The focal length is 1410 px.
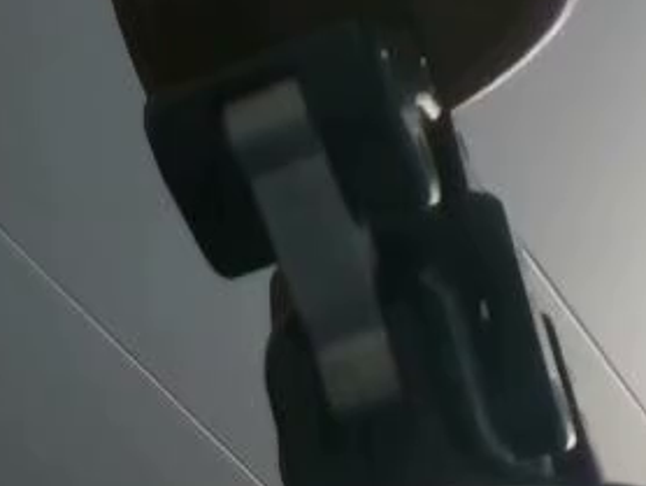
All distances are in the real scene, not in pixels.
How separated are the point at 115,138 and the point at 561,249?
0.536 metres

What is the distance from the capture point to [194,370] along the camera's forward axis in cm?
152.9

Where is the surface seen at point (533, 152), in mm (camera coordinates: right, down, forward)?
(213, -92, 1469)

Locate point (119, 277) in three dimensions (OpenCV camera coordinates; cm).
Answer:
(-20.6, 3.5, 142.3)

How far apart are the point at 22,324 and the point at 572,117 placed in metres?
0.598

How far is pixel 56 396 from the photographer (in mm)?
1527

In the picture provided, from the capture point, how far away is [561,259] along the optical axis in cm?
158.7

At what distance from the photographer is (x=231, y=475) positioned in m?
1.662

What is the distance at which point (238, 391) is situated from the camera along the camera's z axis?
156.1 centimetres

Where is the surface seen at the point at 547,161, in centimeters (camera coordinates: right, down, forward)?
(22.9, -8.3, 148.2)

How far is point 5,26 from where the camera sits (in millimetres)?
1213

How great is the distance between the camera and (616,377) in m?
1.744

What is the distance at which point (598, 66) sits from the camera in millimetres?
1406

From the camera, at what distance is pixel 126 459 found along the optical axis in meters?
1.612
